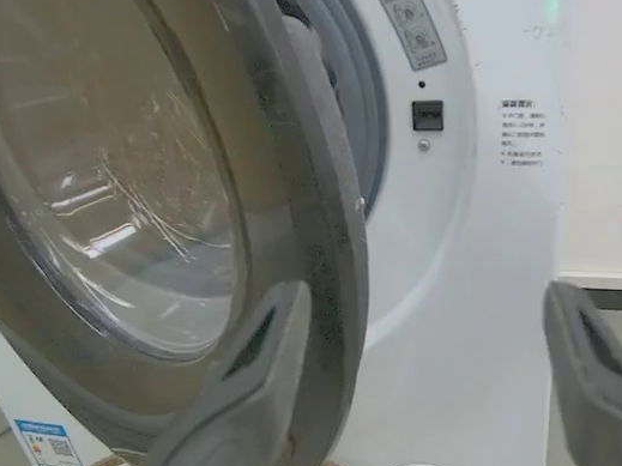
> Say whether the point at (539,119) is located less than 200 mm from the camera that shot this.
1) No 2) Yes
1
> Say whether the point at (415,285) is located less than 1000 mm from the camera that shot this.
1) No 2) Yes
2
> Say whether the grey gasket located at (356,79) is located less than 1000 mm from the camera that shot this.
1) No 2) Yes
2
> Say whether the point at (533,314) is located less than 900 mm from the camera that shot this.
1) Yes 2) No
1
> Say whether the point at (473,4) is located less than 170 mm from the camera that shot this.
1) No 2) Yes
1
